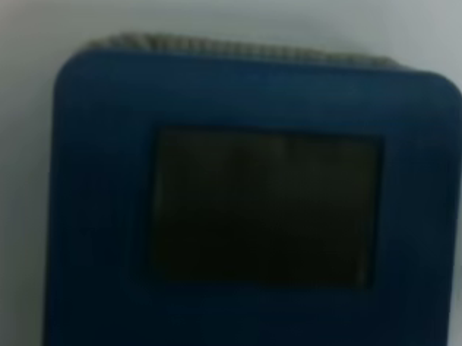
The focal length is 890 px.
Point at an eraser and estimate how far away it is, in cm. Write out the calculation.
Position in the image: (252, 282)
Edge pixels: (48, 264), (451, 282)
Size in pixels = √((451 - 48)² + (282 - 264)²) = 403 px
Actual size ≈ 5.1 cm
Depth = focal length · actual size / size in pixels = 890 · 5.1 / 403 = 11.3 cm
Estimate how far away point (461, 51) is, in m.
0.139
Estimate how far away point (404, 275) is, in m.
0.114
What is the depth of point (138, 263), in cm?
11.0
